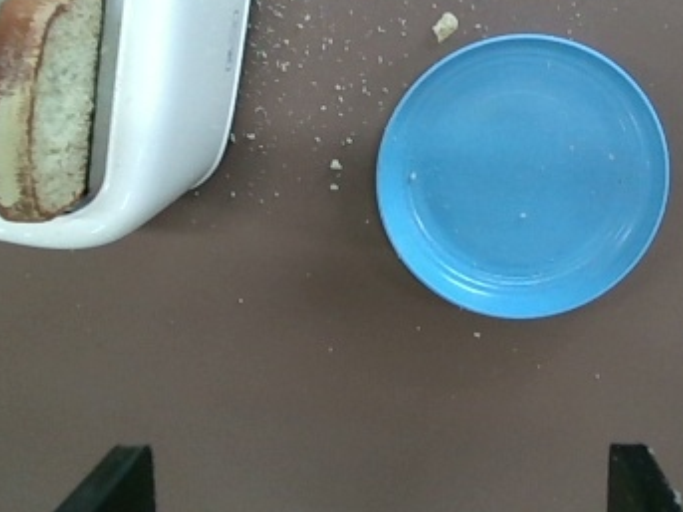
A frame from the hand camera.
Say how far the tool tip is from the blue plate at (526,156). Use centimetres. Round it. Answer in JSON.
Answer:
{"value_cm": 38}
